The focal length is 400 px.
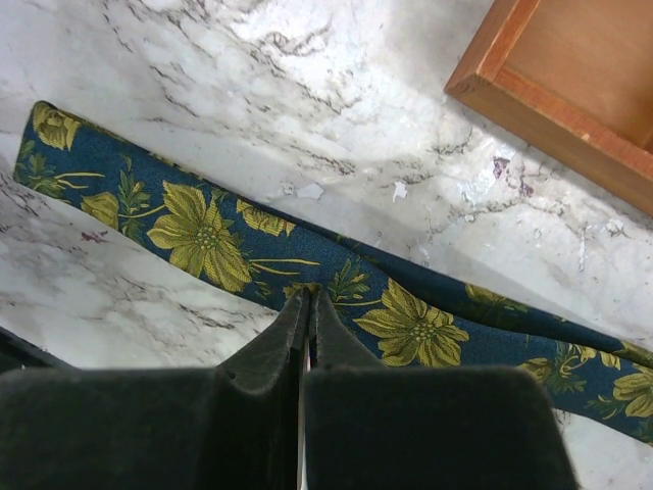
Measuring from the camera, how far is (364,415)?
3.1 cm

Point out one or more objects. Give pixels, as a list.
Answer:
- tie [204, 235]

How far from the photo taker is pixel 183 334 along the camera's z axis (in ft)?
0.694

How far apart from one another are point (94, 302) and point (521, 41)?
0.239 m

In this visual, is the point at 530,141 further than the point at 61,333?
No

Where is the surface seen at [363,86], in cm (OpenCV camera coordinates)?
(1.5, -7.1, 17.5)

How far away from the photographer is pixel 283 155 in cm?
18.5

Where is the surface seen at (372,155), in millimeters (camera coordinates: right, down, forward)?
(20, -42, 183)

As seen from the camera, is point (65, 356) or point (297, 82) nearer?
point (297, 82)

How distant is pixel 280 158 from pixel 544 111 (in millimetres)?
109

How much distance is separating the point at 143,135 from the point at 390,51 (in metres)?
0.119

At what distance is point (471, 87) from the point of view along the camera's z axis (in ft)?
0.470

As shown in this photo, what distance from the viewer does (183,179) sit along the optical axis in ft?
0.597

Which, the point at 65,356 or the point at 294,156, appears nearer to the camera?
the point at 294,156

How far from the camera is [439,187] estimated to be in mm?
185

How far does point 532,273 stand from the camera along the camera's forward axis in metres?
0.192

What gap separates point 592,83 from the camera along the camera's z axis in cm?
16.6

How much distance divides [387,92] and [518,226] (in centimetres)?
8.7
